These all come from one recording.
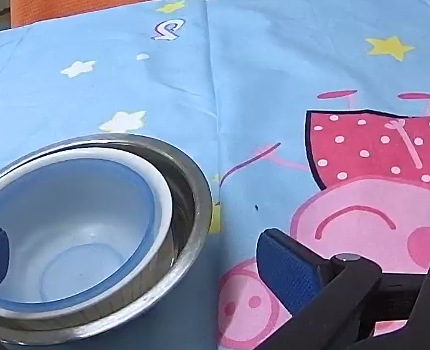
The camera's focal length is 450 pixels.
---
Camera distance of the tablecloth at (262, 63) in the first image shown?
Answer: Its depth is about 40 cm.
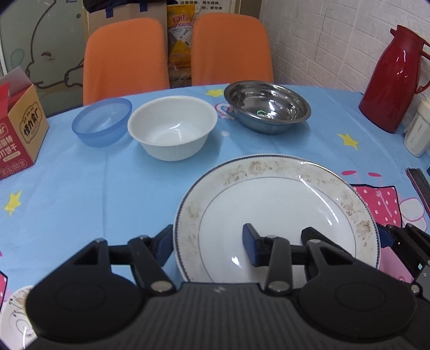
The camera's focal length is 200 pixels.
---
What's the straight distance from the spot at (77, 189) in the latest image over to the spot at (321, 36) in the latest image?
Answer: roughly 92 cm
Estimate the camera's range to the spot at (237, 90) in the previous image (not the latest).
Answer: The camera is 37 cm from the spot at (237, 90) in the previous image (not the latest).
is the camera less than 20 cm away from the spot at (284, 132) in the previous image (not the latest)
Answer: No
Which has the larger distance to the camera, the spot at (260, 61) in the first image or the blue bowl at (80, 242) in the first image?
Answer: The spot at (260, 61) in the first image is more distant.
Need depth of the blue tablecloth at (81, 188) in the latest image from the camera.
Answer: Roughly 21 cm from the viewpoint.
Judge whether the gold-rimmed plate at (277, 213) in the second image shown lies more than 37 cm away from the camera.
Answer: No
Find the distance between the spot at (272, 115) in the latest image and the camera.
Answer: Roughly 32 cm.
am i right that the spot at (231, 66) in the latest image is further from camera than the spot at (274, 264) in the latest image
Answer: Yes
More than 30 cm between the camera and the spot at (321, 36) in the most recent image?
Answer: Yes
